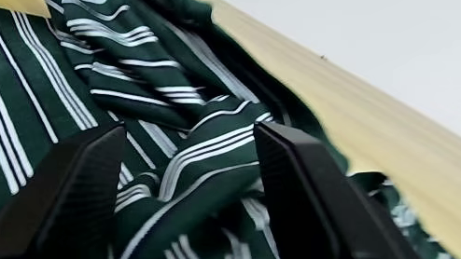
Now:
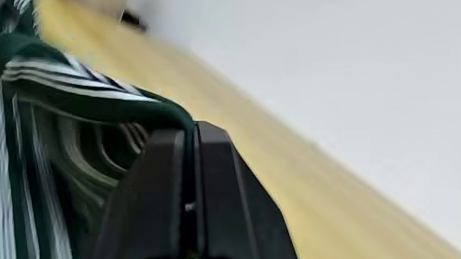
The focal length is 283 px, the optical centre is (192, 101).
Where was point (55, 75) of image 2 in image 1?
moved
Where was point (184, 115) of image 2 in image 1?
on the gripper
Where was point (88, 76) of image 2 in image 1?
moved
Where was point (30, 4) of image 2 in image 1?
moved
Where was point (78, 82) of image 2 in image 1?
moved
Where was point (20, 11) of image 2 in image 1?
moved
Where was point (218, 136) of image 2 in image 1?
on the gripper
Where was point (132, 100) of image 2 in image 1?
moved
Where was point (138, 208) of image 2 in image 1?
on the gripper
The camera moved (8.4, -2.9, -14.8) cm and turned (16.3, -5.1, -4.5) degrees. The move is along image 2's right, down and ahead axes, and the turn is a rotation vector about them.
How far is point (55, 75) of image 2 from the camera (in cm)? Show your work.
In image 1: it moved, so can't triangulate
Estimated depth: about 12.0 cm
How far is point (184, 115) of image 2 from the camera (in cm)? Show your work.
In image 1: it moves with the camera, so can't triangulate
Estimated depth: about 9.8 cm
